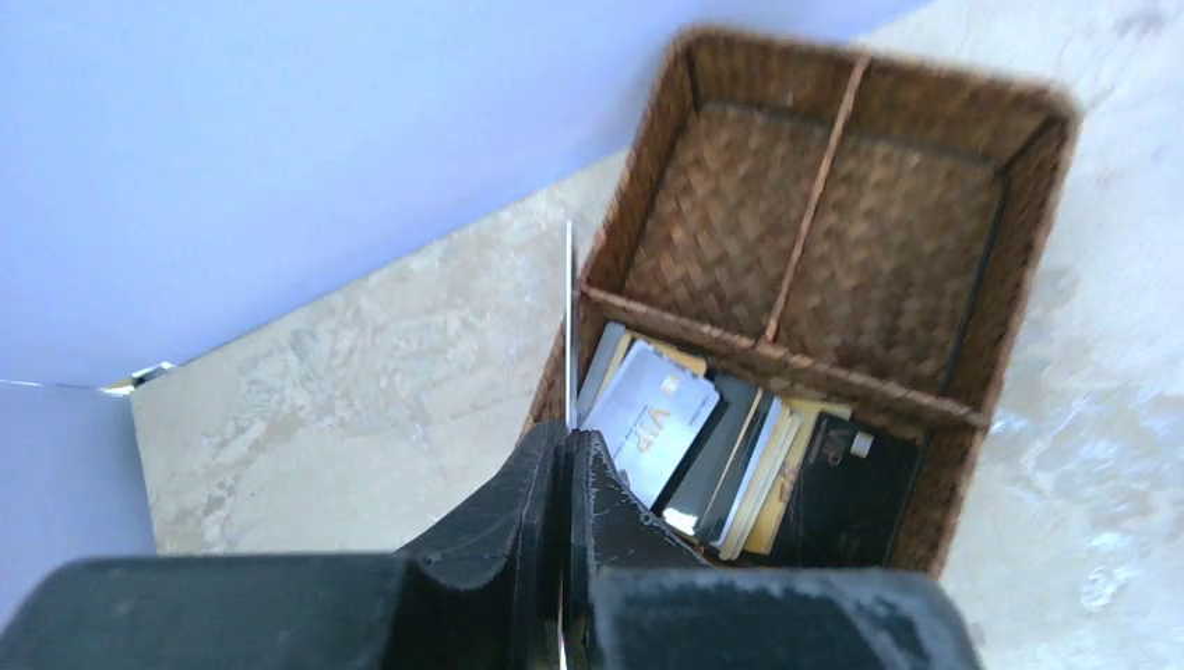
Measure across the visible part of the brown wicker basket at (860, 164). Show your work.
Physical size ≈ 19.1 cm
Edges: (610, 210), (1013, 341)
Size in pixels = √((1013 − 610)² + (341 − 210)²) = 424 px
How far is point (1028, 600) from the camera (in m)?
0.30
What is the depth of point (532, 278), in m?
0.39
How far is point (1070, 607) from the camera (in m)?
0.29
